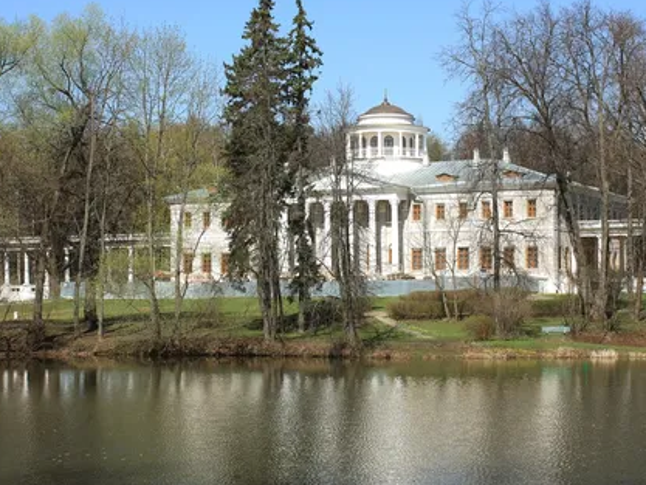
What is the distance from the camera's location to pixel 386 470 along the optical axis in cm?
1841

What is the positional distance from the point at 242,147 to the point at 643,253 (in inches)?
639

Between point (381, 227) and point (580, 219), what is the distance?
11.7 metres

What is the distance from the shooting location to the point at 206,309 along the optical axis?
138 feet

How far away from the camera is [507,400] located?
26131 mm

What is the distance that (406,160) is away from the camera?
2673 inches

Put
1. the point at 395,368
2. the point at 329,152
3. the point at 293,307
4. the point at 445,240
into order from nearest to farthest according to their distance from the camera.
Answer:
the point at 395,368, the point at 329,152, the point at 293,307, the point at 445,240

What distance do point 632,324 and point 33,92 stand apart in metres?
25.3

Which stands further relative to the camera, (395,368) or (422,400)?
(395,368)

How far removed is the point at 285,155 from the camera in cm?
4214

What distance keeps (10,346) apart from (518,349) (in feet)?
60.9

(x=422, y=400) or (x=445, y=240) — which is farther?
(x=445, y=240)

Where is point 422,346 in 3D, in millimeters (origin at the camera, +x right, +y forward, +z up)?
(3448, 37509, -3608)

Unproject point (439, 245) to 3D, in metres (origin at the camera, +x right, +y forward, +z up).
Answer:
(6.76, 62.62, -0.18)

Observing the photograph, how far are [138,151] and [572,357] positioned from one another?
17.8 meters

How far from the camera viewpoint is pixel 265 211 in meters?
39.6

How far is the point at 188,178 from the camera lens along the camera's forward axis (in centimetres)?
4025

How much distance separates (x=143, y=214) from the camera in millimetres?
44189

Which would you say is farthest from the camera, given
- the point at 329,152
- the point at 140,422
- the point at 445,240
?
the point at 445,240

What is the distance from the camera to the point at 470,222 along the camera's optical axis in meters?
60.4

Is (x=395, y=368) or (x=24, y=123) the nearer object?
(x=395, y=368)

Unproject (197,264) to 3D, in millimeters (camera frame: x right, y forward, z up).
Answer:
(-7545, 65052, -1302)

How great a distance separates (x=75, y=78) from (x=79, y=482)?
27263 millimetres
